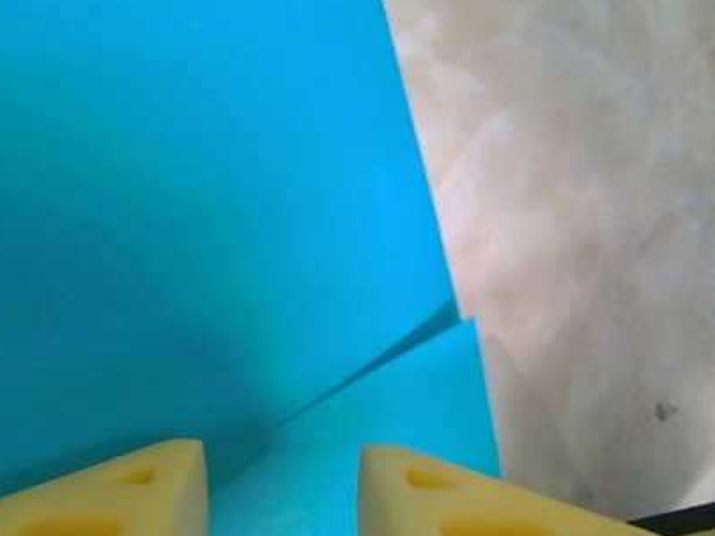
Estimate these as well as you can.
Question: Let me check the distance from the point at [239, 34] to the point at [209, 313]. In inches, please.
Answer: 1.6 in

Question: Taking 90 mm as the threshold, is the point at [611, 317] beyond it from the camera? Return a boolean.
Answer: true

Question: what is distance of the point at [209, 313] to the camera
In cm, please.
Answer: 9.8 cm

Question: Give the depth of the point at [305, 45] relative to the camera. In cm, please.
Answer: 10.7 cm

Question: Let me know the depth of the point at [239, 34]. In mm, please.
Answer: 99 mm

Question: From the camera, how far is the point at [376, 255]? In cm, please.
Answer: 12.0 cm

